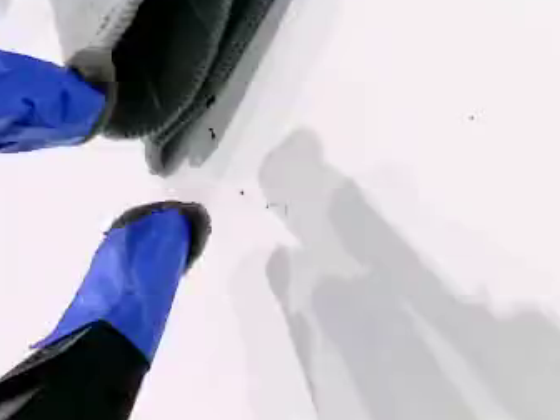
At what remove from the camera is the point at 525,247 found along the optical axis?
107 mm

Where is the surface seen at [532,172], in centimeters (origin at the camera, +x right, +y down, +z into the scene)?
(3.5, -0.5, 10.7)

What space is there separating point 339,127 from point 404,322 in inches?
1.45

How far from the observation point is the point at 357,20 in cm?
13.5

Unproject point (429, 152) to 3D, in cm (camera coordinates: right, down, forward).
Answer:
(2.4, -0.9, 12.1)

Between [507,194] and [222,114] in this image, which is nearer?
[507,194]

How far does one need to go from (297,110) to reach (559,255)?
61mm

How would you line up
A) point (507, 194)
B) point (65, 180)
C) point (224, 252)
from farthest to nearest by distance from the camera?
point (65, 180) > point (224, 252) > point (507, 194)

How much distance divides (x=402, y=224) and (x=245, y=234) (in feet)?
0.142

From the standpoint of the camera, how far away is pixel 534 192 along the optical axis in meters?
0.107

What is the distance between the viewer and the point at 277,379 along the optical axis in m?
0.148

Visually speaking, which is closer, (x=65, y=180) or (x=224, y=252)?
(x=224, y=252)

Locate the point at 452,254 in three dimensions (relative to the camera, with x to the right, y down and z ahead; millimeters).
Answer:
(26, 7, 117)

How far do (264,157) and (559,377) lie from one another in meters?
0.073

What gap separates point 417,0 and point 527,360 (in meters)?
0.059

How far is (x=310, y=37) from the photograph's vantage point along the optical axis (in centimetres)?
14.5

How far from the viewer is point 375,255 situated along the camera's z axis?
0.425ft

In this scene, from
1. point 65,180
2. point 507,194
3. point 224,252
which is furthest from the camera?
point 65,180

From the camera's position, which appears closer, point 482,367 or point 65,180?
point 482,367

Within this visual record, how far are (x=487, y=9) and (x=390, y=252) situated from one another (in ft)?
0.137

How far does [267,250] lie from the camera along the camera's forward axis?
6.02 inches

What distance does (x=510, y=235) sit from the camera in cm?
10.9

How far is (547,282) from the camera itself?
105 millimetres
